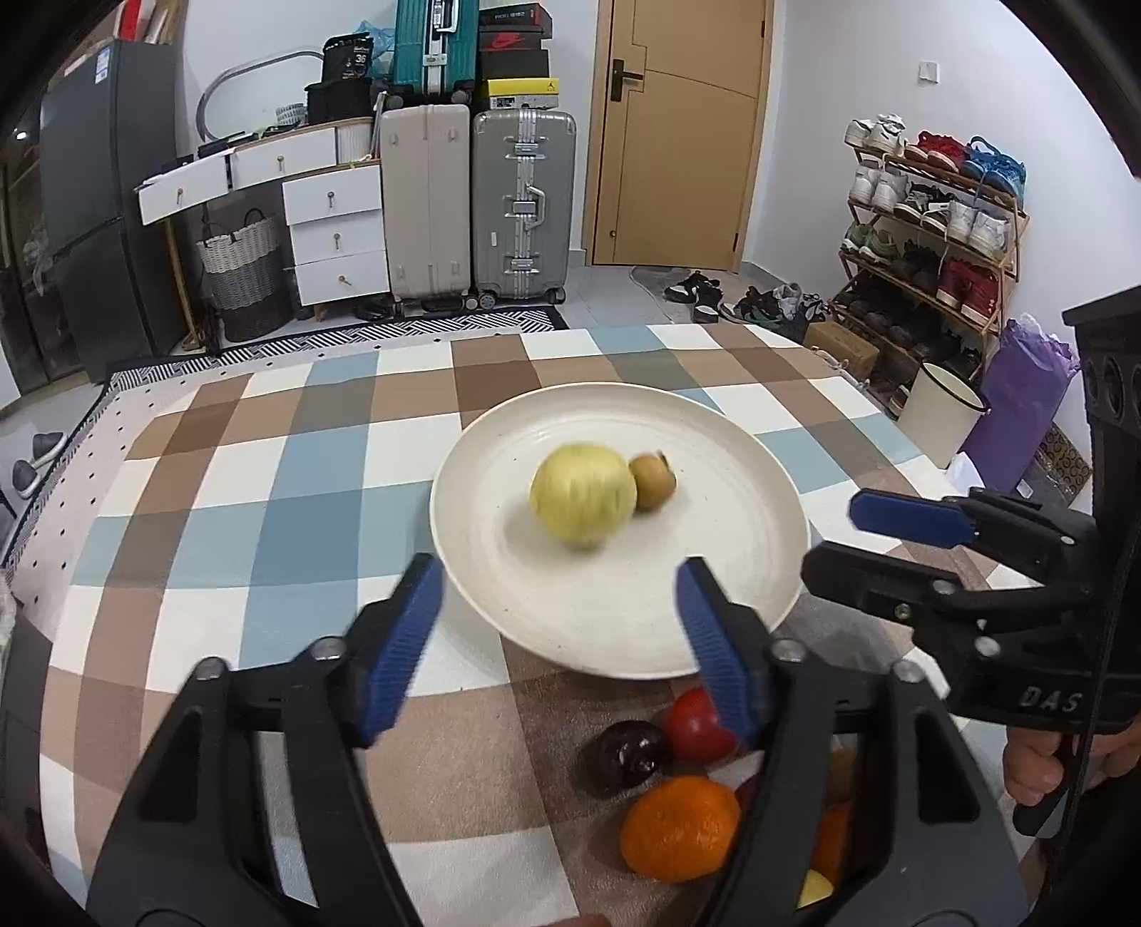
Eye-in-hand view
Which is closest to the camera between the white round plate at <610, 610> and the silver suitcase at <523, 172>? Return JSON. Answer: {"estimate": "white round plate"}
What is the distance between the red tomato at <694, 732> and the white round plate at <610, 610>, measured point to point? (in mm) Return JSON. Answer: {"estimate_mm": 74}
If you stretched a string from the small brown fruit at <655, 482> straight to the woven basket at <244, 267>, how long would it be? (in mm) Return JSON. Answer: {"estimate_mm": 1612}
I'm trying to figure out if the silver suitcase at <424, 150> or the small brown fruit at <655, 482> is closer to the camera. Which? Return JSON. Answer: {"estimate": "small brown fruit"}
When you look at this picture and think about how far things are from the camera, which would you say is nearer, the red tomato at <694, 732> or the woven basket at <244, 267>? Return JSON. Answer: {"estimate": "red tomato"}
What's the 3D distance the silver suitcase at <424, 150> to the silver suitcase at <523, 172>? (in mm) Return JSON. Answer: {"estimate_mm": 330}
